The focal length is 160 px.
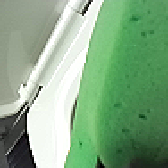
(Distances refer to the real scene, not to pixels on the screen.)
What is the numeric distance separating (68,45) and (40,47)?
0.161 ft

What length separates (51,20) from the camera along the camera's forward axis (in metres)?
0.231

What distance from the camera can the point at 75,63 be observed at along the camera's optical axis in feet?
0.773

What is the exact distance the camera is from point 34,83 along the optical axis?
0.270m

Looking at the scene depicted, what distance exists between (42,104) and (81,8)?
0.172m

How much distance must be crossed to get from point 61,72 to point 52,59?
2.4 centimetres

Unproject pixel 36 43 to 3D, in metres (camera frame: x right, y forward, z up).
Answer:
(-0.074, 0.246, 0.063)

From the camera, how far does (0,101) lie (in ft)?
0.900

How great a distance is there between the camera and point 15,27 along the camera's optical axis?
0.720 feet

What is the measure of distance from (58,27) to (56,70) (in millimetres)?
67

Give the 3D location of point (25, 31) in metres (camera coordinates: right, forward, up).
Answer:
(-0.084, 0.228, 0.077)

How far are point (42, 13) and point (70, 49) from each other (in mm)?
63

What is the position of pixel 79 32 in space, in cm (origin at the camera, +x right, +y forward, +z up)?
(-0.6, 22.7, 7.4)

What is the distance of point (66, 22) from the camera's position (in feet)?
0.742

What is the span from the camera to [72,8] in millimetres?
219

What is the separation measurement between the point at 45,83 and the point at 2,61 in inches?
2.87

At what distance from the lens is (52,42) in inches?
9.45

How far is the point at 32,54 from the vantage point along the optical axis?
0.255 meters
